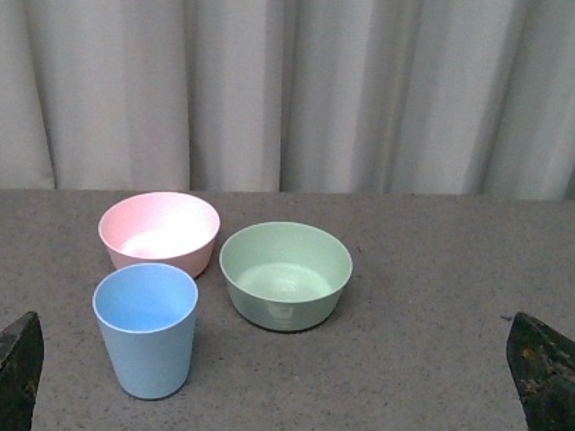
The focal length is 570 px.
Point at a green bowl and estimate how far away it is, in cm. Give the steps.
Position in the image: (288, 270)
Opposite edges: (225, 276), (349, 276)
Span in the image = 349 - 225 = 124 px
Actual span ~ 11.2 cm
Distance = focal length * actual span / span in the image = 570 * 11.2 / 124 = 51.5 cm
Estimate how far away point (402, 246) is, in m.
0.609
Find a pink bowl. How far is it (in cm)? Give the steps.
Position in the image: (170, 228)
Opposite edges: (98, 225), (213, 236)
Span in the image = sqrt((213 - 98)**2 + (236 - 225)**2) = 116 px
Actual span ~ 11.6 cm
Distance = focal length * actual span / span in the image = 570 * 11.6 / 116 = 57.0 cm
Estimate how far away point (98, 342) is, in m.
0.485
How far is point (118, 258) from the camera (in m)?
0.534
